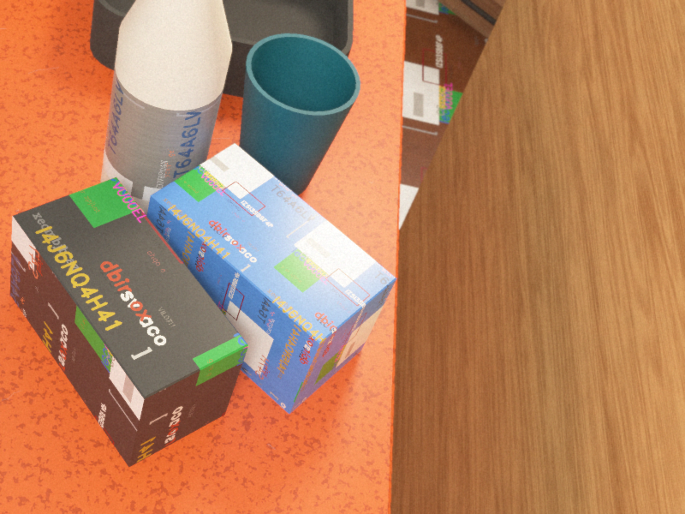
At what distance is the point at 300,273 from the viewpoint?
57.1 centimetres

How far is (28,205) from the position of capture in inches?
25.42

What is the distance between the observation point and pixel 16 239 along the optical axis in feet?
1.831

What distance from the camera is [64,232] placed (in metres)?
0.550

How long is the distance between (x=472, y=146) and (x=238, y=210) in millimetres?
463

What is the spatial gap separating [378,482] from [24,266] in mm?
225

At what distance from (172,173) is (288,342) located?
12.2 centimetres

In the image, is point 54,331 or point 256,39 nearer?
point 54,331

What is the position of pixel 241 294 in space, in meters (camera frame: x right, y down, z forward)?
(-0.054, 0.020, 0.570)

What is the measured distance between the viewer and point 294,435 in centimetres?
59.4

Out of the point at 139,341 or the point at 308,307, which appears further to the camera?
the point at 308,307

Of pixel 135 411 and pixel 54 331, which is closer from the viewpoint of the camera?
pixel 135 411

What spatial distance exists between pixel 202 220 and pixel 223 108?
7.28 inches

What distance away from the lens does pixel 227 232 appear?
1.888 ft

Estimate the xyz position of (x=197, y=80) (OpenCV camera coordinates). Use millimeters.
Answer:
(-76, -92, 552)

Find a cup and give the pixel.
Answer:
(300,86)

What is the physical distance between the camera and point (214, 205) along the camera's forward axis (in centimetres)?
58.5

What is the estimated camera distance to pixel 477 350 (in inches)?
33.78
